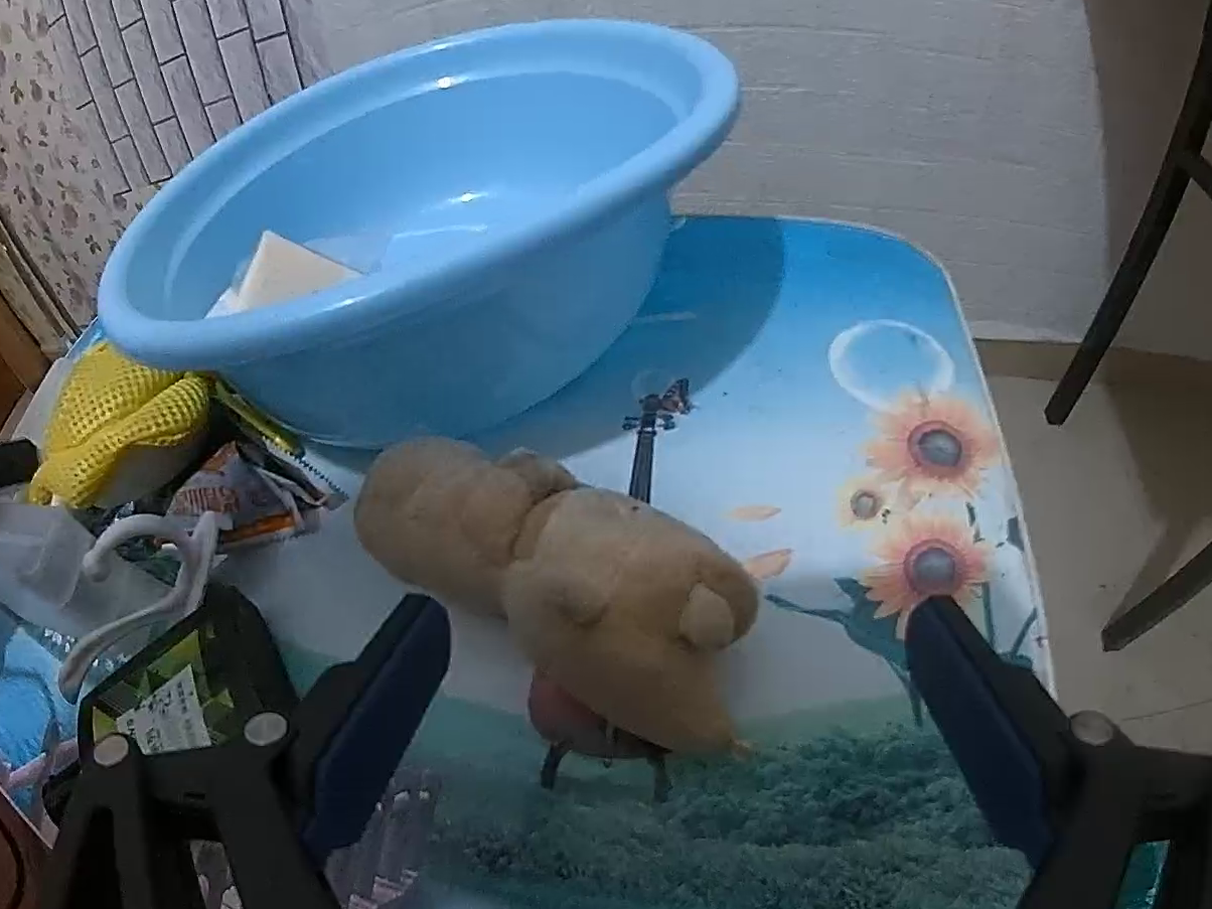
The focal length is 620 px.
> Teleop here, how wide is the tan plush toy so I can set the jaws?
43 mm.
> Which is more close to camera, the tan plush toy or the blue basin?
The tan plush toy.
